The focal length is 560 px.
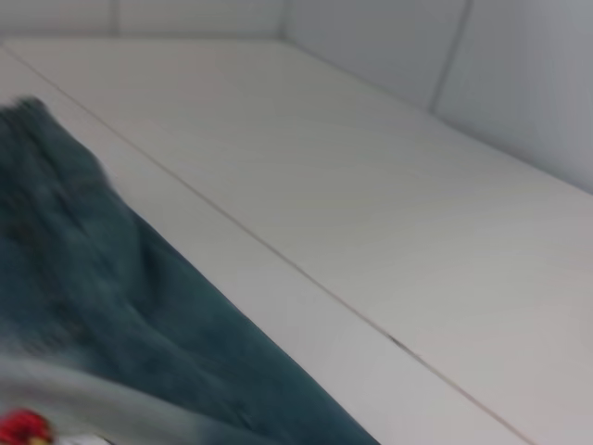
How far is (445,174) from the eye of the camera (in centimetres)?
76.0

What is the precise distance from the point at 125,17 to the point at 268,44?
13.68 inches

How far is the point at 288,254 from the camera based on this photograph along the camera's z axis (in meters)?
0.492

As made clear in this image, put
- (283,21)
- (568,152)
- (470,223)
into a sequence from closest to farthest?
(470,223), (568,152), (283,21)

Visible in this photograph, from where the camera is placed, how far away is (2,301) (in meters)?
0.357

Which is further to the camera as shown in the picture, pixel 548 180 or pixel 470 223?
pixel 548 180

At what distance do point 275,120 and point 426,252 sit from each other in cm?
33.2

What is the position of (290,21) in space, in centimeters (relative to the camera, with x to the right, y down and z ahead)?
(-2.5, -41.4, 115.4)

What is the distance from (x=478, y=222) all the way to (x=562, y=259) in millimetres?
96

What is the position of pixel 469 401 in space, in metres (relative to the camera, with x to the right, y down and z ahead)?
(0.114, 0.121, 0.386)

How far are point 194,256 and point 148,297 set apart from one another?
81mm

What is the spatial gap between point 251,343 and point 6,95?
1.542 feet

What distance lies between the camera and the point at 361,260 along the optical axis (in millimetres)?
514

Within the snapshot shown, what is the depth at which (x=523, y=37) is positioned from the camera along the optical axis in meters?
0.855

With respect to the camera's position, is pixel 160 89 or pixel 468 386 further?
pixel 160 89

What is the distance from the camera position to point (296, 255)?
1.620 ft

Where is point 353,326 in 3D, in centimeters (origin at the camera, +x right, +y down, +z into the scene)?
(3.9, 7.8, 42.6)

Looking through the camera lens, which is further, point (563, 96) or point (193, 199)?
point (563, 96)

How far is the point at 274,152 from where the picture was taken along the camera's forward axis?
0.686 meters

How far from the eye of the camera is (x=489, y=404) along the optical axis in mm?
388

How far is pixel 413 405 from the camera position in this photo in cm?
37.0

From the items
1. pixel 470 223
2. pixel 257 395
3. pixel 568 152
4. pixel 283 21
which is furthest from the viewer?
pixel 283 21
